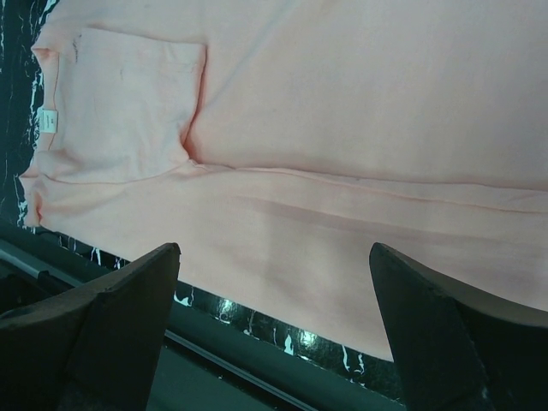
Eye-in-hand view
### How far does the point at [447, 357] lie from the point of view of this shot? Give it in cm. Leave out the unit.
8.3

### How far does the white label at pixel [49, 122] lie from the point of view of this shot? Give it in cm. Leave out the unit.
38.0

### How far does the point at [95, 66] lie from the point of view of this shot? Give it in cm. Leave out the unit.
34.0

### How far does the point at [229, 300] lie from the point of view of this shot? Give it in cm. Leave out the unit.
25.4

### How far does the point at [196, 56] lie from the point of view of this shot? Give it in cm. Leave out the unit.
26.7

